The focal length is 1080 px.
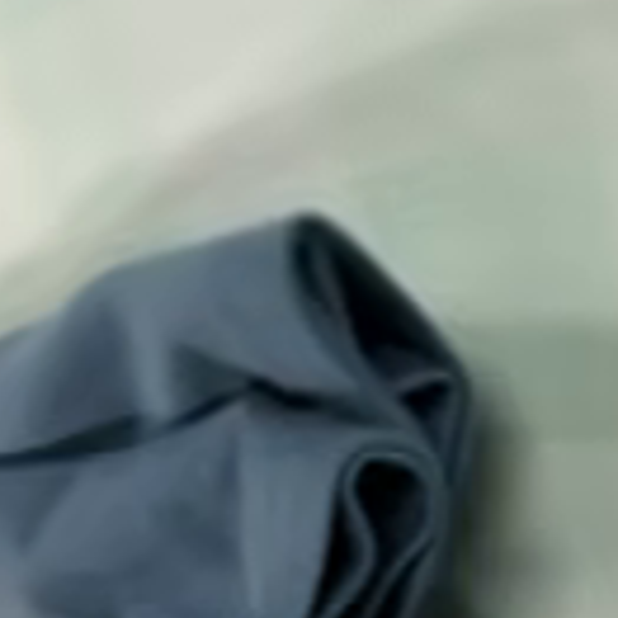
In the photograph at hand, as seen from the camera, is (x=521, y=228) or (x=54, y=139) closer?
(x=521, y=228)

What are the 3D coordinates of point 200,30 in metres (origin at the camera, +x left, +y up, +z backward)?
(0.017, 0.042, -0.171)

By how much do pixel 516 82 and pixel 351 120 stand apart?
2.7 centimetres

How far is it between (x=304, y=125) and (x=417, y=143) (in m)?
0.020

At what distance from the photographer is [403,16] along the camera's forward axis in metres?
0.146

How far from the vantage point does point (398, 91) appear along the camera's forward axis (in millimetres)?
150

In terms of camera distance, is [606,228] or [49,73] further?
[49,73]

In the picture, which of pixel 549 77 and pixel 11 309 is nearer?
pixel 549 77

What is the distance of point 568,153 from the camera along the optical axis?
135 mm

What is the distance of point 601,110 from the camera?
13.1 centimetres

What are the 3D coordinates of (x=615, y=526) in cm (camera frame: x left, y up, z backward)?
(-4.2, -2.9, -14.5)

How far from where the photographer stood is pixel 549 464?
0.149 metres

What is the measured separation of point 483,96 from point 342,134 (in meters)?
0.024

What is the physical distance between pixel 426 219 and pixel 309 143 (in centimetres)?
2.3

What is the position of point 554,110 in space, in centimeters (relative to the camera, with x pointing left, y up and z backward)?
(-3.0, 2.4, -13.5)

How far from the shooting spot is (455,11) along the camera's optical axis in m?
0.140

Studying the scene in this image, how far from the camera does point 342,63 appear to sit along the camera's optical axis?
6.08 inches

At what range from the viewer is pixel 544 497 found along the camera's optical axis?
15.2 centimetres

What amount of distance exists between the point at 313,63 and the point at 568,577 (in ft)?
0.271

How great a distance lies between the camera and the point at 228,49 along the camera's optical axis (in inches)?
6.62

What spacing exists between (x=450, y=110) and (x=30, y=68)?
0.301ft
